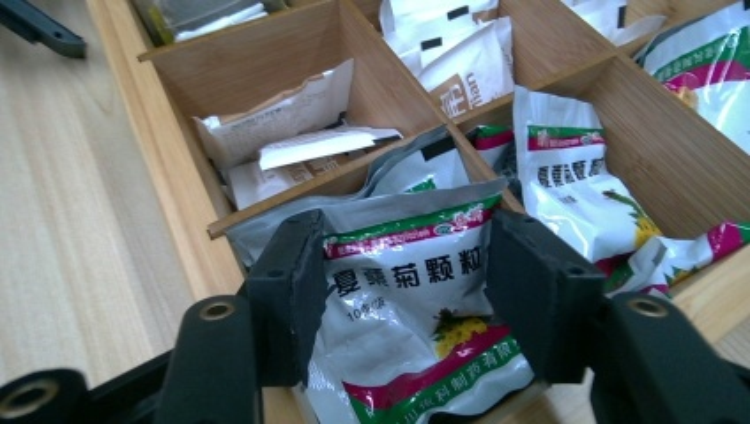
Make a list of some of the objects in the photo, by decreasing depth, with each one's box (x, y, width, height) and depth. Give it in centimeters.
white paper packet: [195, 58, 159, 112]; 15.6 cm
white paper packet: [419, 18, 96, 100]; 15.1 cm
white paper packet: [640, 2, 110, 152]; 14.3 cm
white paper packet: [258, 125, 144, 46]; 13.2 cm
white paper packet: [513, 87, 147, 176]; 12.6 cm
wooden compartment box: [88, 0, 662, 341]; 12.3 cm
white paper packet: [306, 180, 226, 244]; 10.5 cm

